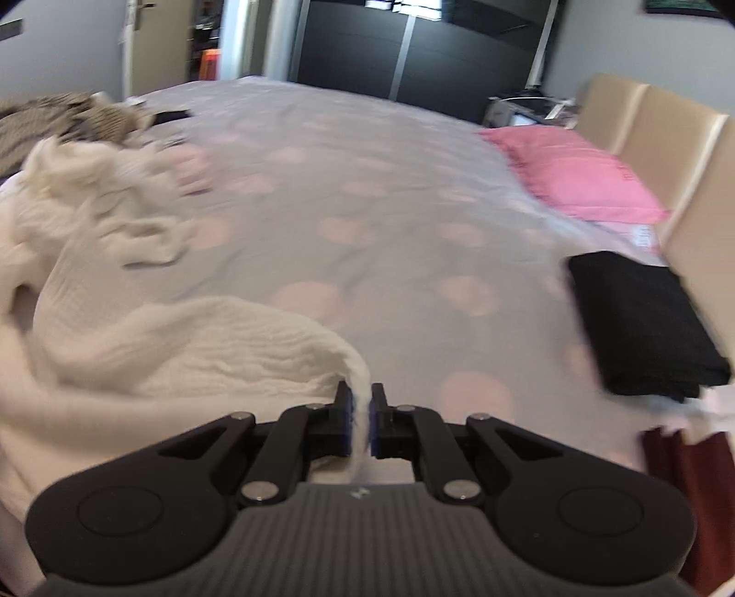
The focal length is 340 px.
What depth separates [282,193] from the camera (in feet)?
1.583

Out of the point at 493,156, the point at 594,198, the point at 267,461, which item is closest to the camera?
the point at 267,461

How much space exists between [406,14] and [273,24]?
92.6cm

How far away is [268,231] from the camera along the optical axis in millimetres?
402

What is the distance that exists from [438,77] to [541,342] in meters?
2.289

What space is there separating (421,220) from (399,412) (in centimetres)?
44.0

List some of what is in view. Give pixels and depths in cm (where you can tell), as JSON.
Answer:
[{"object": "folded black garment", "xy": [643, 322], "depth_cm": 30.8}, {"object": "beige headboard", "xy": [680, 152]}]

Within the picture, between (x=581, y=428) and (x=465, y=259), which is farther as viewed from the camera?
(x=465, y=259)

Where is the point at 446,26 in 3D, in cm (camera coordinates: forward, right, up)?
(166.9, 56.4, 189.6)

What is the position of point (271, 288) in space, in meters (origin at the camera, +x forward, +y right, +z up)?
(0.332, -0.089, 0.021)

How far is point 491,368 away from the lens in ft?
1.028

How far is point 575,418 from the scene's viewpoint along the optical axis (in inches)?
11.20

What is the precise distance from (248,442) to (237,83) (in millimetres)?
1652

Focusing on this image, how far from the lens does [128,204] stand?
308 mm

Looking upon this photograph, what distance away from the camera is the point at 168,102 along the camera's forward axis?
2.938 feet

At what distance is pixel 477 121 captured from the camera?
2070mm

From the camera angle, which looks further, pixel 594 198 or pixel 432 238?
pixel 594 198

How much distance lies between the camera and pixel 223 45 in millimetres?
2649
